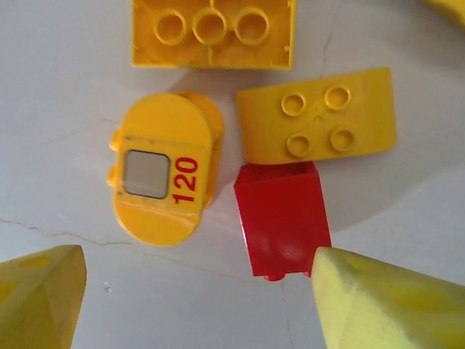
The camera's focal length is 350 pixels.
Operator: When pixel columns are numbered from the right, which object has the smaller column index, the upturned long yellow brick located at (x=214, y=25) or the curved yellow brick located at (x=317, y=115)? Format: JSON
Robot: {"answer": "the curved yellow brick"}
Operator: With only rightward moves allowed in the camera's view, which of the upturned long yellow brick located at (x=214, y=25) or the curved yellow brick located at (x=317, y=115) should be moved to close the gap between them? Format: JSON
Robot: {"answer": "the upturned long yellow brick"}
